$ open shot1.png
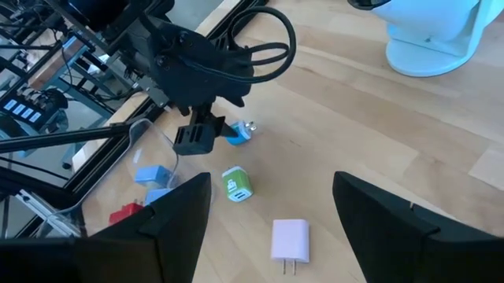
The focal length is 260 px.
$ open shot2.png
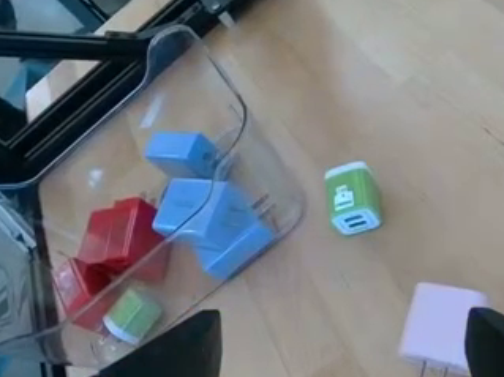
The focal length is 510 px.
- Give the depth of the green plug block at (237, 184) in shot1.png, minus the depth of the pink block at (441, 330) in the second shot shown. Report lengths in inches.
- 2.9 inches.
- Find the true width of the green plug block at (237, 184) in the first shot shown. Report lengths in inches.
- 1.4 inches.
